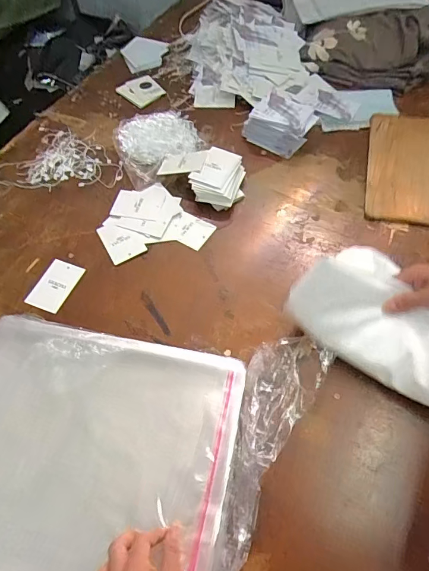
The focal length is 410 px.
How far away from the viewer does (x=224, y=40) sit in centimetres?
94.0

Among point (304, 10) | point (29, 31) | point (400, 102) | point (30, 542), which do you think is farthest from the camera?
point (29, 31)

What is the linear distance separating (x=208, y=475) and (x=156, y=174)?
0.527 meters

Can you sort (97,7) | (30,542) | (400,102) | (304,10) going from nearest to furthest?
(30,542)
(400,102)
(304,10)
(97,7)

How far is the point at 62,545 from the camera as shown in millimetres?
468

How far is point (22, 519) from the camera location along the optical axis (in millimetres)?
478

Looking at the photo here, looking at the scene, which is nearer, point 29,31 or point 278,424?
point 278,424

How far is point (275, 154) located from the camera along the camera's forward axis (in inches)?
31.88

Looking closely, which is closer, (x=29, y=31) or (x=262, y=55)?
(x=262, y=55)

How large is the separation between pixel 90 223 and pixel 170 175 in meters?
0.170

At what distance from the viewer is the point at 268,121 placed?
78.7 centimetres

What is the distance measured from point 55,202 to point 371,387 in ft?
2.044

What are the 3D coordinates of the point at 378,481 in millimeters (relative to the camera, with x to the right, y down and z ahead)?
(197, 236, 496)

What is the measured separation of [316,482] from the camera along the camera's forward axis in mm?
503

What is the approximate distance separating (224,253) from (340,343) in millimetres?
243

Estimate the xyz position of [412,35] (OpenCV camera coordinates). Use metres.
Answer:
(0.417, -0.526, 0.865)

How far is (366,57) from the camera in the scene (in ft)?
2.929

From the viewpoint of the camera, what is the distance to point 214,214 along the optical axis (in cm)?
73.0

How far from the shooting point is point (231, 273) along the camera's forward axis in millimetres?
665

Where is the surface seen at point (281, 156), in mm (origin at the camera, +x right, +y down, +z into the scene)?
(130, -252, 803)

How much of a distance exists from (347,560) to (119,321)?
42.4 cm

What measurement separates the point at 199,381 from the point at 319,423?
6.52 inches

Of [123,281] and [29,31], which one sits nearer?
[123,281]
